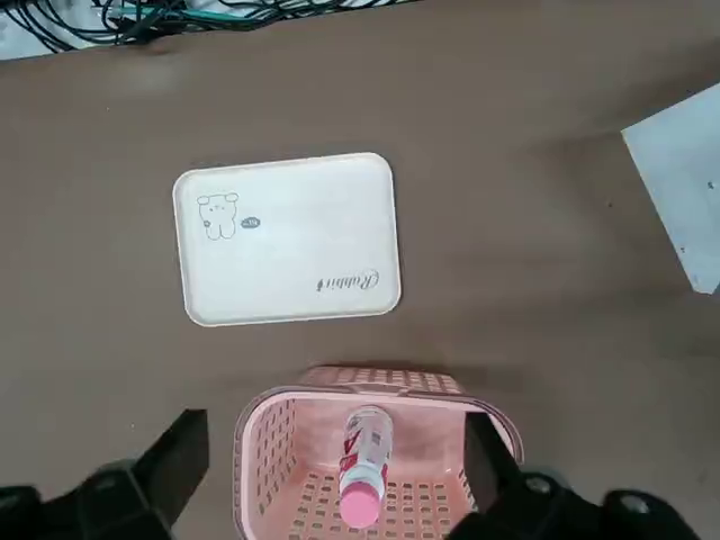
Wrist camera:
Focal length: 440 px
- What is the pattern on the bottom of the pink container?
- It has a grid of small holes.
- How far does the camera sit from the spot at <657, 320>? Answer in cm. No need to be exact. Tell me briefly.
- The distance from the camera to the spot at <657, 320> is 59cm.
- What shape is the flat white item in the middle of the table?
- Rectangle with rounded corners
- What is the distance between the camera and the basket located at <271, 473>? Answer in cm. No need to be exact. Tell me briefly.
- The camera is separated from the basket located at <271, 473> by 54cm.
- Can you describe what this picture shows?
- A robot gripper's dark fingers are over a brownish-grey surface that holds a flat white tray-like item and a pink basket with a pink-capped bottle inside, with a bundle of cables at the top edge.
